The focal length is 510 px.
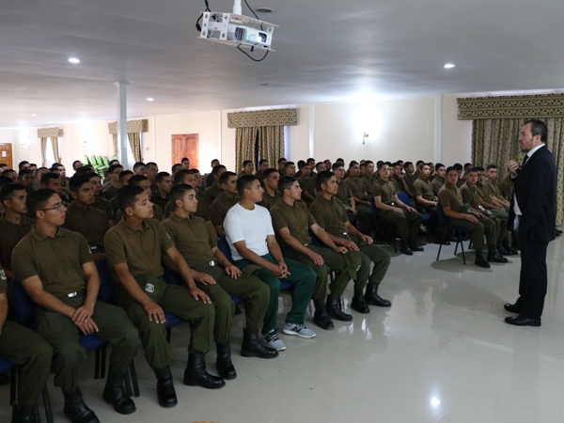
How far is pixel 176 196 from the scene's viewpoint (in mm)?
3416

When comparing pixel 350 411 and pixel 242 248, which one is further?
pixel 242 248

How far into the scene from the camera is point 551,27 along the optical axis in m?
4.88

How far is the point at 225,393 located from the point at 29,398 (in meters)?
1.00

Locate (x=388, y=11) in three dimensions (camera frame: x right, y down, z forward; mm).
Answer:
(911, -1706, 4316)

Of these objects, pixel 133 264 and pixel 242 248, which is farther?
pixel 242 248

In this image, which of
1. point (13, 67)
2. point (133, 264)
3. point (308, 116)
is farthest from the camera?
point (308, 116)

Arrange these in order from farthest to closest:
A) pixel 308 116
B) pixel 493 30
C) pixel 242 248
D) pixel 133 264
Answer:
pixel 308 116, pixel 493 30, pixel 242 248, pixel 133 264

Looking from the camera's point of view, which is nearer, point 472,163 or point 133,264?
point 133,264

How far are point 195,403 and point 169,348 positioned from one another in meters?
0.32

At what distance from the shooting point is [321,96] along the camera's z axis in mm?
10719

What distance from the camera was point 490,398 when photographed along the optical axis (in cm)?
277

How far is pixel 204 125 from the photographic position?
14523 millimetres

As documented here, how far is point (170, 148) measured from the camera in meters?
15.5

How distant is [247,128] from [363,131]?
336 cm

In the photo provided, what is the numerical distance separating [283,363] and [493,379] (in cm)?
127

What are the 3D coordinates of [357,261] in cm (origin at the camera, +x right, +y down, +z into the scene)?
(61, 41, 409)

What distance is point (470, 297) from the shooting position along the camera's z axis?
15.4 feet

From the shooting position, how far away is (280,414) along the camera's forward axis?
2.60 metres

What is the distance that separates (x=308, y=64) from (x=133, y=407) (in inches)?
211

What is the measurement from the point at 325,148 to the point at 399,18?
25.1 ft

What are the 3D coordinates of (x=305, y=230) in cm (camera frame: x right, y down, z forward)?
(20, 16, 424)

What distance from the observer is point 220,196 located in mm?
5148
